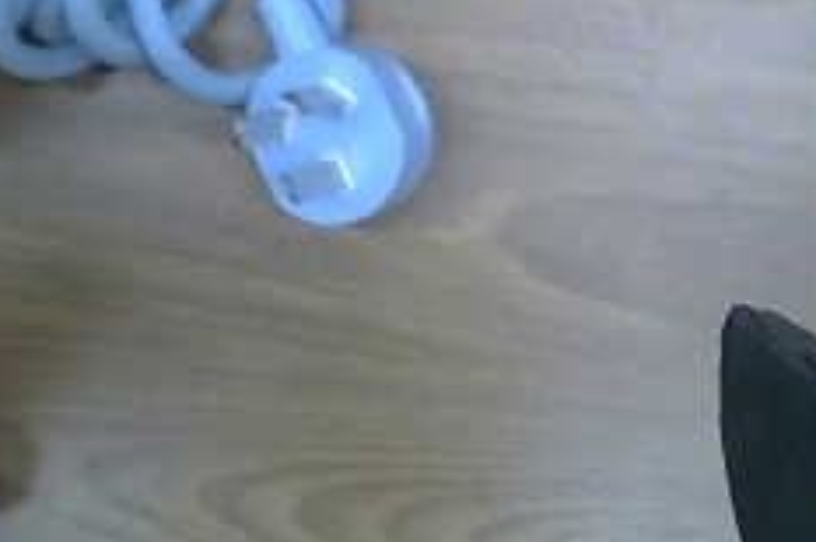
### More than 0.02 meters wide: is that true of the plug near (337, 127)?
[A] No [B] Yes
[B]

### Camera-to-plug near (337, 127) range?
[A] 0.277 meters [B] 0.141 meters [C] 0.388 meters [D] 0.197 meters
[A]

